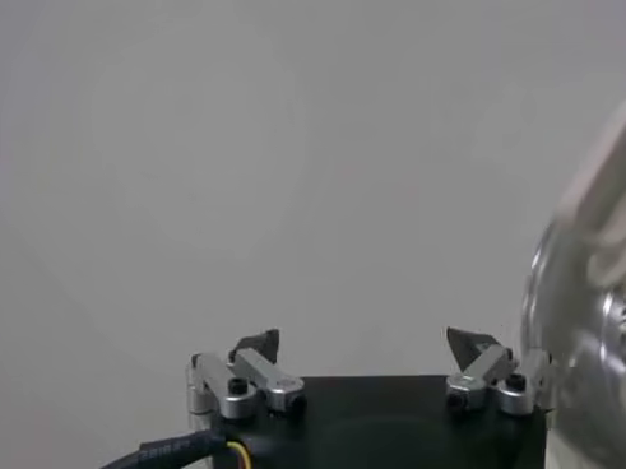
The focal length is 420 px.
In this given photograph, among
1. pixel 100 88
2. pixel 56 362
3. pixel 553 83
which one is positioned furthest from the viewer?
pixel 56 362

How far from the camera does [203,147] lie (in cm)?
57.1

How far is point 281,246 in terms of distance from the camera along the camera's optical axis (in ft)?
1.940

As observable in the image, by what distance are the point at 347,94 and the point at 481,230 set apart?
257 mm

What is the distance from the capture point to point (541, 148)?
53.4 centimetres

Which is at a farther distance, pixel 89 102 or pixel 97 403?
pixel 97 403

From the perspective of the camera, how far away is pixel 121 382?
62.5cm

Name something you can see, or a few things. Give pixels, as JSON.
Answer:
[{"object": "steamer", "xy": [567, 306]}]

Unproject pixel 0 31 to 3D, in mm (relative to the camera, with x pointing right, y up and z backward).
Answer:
(-386, 252, -546)

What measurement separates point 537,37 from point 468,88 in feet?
0.344

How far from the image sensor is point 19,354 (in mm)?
622

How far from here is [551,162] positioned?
1.753 feet

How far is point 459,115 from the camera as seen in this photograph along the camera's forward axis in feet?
1.772

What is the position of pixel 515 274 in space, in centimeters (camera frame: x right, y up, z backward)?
(28.3, -5.6, -56.2)

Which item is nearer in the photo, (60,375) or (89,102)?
(89,102)

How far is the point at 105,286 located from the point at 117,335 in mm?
73

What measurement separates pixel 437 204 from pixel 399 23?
0.238 metres

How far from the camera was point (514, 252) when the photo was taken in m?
0.563
